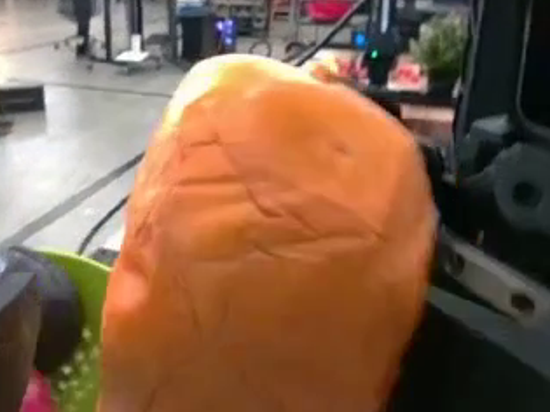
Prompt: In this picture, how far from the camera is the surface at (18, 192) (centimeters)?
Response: 309.6 cm.

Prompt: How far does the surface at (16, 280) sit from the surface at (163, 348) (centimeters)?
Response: 3.4 cm.

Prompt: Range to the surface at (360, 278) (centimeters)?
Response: 8.4 cm.

